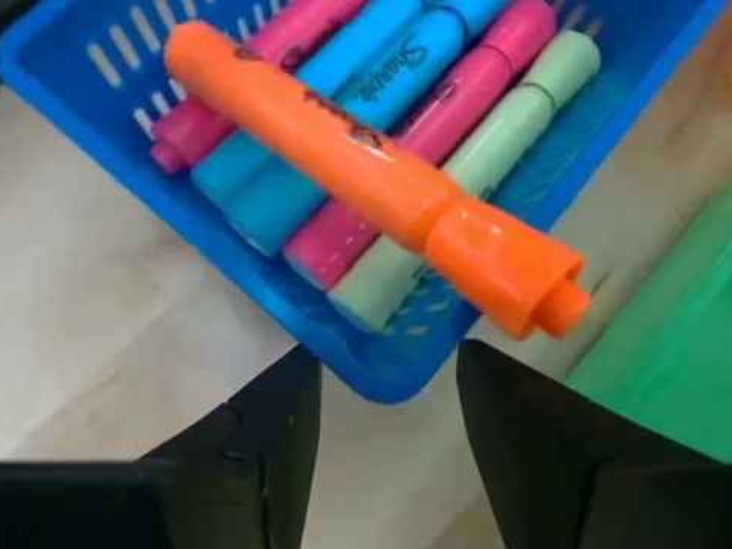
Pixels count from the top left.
Query: Which of pixel [632, 162] and pixel [316, 432] is the camera farther from?
Result: The farther one is pixel [632, 162].
Query: Between pixel [677, 81] and the orange marker at pixel [362, 174], what's closest to the camera?
Result: I'd say the orange marker at pixel [362, 174].
Query: Need to know the nearer one: pixel [520, 346] or the blue tray at pixel [58, 77].
Result: The blue tray at pixel [58, 77] is nearer the lens.
Query: depth of pixel [142, 101]
No need to be exact.
Result: Roughly 5 inches from the viewpoint.
Query: From the camera's point of view, which is nearer: pixel [290, 525] or pixel [325, 308]?
Result: Pixel [290, 525], I think.
Query: If you stretched a string from the orange marker at pixel [362, 174] straight to the blue tray at pixel [58, 77], how long would it be? No need to be exact.
Result: It's about 3 inches.
Query: what's the real distance pixel [520, 346] to pixel [316, 432]
No need to be exact.
Result: Close to 3 inches.
